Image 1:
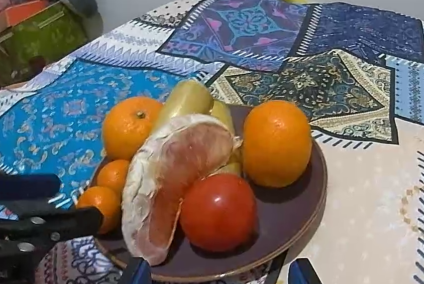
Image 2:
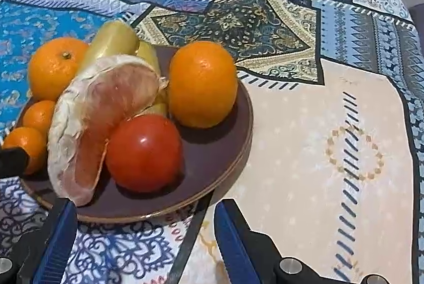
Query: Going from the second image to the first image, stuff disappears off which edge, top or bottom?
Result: bottom
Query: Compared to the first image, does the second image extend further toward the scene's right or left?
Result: right
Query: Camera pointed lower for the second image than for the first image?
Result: yes
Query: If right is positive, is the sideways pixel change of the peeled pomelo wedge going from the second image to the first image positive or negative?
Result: positive
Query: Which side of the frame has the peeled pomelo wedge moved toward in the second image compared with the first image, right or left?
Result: left
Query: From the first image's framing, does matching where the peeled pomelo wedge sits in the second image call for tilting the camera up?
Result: no
